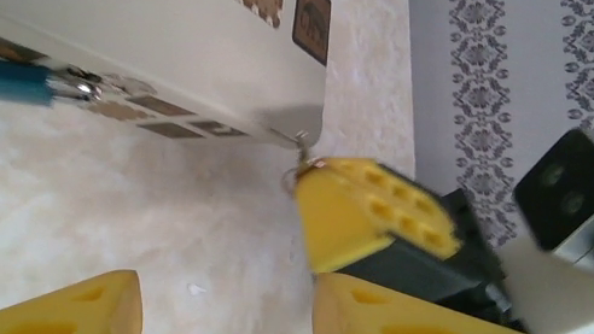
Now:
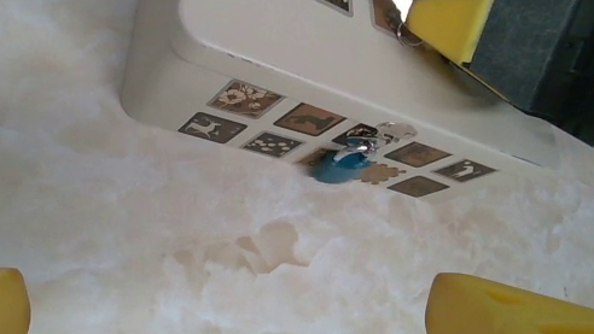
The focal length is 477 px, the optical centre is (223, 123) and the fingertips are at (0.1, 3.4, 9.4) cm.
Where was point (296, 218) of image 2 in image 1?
out of view
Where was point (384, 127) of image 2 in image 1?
[110, 78]
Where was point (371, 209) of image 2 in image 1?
[104, 157]
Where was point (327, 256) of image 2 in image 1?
[23, 219]
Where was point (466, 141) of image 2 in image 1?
[216, 107]
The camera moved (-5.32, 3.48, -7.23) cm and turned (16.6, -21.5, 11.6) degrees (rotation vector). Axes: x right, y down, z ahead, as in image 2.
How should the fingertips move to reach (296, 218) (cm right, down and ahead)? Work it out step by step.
In image 1: out of view, so can't triangulate
Depth by eye ≈ 27.4 cm
Right of the camera = (x - centre x) × depth / focal length = (296 - 223) × 27.4 / 477 = 4.2 cm
Down from the camera = (y - centre y) × depth / focal length = (218 - 123) × 27.4 / 477 = 5.5 cm
From the fingertips = (right, down, depth) - fingertips = (4.2, 5.5, 27.4) - (0.1, 3.4, 9.4) = (4.1, 2.1, 18.0) cm
Between the fingers? no
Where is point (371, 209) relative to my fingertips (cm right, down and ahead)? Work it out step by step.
In image 1: (104, 157)
Lens distortion: small
Corrected for the turn = (104, 157) rotated by (-16.6, 21.5, -11.6) degrees = (308, 308)
Shift in y = 308 - 209 = 99 px
Pixels from centre = 308 - 123 = 185 px
Depth = (focal length × move down - pixels from centre × move ahead) / shift = (477 × 3.48 - 185 × (-7.23)) / 99 = (1659.96 - (-1337.55)) / 99 = 2997.51 / 99 = 30.3 cm
Right of the camera = (x - centre x) × depth / focal length = (371 - 223) × 30.3 / 477 = 9.4 cm
Down from the camera = (y - centre y) × depth / focal length = (209 - 123) × 30.3 / 477 = 5.5 cm
From the fingertips = (right, down, depth) - fingertips = (9.4, 5.5, 30.3) - (0.1, 3.4, 9.4) = (9.3, 2.1, 20.9) cm
Between the fingers? no
